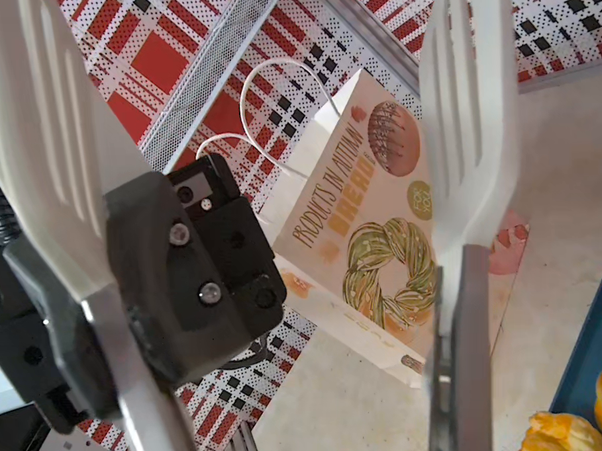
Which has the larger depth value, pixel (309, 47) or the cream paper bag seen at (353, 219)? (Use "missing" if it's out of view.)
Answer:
Pixel (309, 47)
